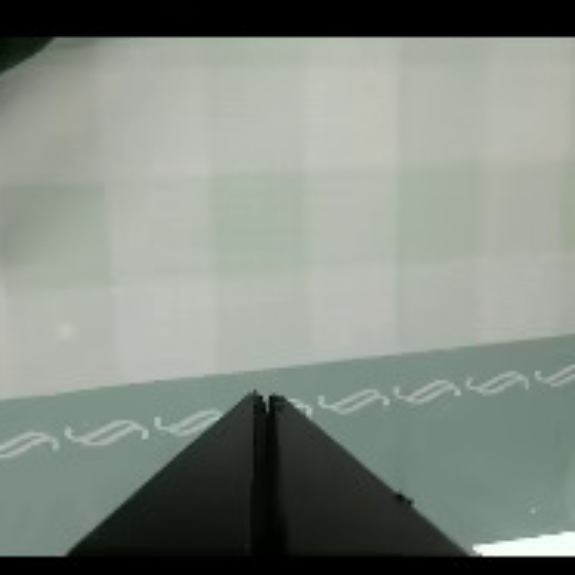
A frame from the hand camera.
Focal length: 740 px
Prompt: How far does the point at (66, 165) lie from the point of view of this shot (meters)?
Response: 0.273 m.

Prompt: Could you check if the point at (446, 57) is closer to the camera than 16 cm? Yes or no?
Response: No.

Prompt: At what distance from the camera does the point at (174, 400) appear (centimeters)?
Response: 29.8 cm.

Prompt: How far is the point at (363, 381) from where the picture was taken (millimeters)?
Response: 318 mm.

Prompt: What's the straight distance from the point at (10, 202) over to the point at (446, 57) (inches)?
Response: 7.1 in.

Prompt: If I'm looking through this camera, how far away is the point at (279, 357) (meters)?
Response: 0.307 m.

